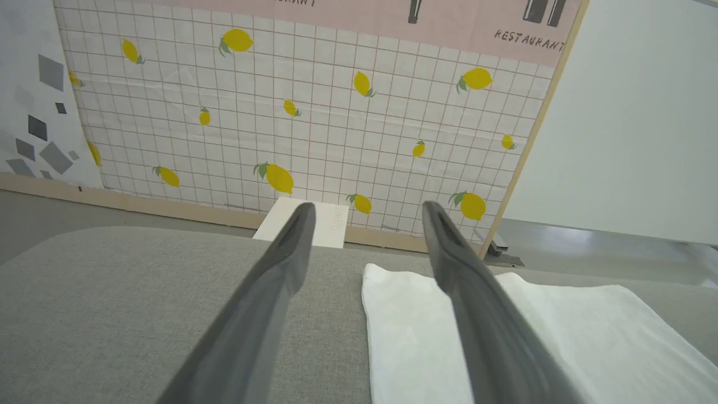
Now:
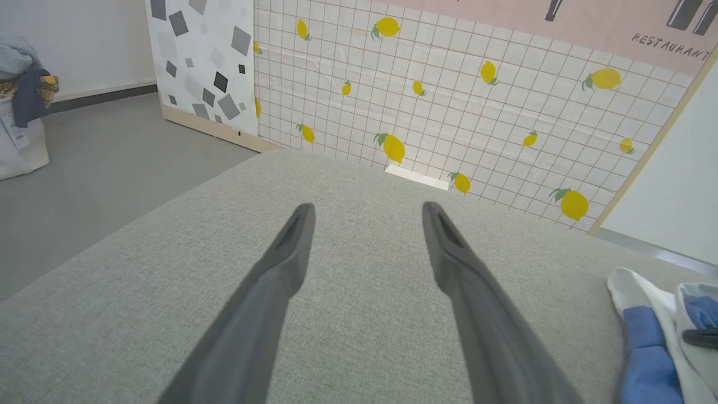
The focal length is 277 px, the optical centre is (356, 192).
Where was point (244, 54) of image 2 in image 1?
[60, 88]
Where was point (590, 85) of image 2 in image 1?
[464, 87]
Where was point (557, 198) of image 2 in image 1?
[457, 203]
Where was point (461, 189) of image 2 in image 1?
[363, 210]
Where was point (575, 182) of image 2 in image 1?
[469, 184]
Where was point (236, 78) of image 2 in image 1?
[56, 121]
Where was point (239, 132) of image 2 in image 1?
[79, 187]
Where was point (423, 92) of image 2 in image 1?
[297, 112]
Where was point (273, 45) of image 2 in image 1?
[96, 74]
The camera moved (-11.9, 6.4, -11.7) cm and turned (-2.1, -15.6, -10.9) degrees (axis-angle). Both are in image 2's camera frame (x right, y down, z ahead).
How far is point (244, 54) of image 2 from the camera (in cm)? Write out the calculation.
Same point in image 1: (60, 88)
Lens distortion: too large to triangulate
Depth ~ 102.1 cm
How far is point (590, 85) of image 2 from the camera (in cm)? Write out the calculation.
Same point in image 1: (464, 87)
Lens distortion: too large to triangulate
Depth ~ 70.2 cm
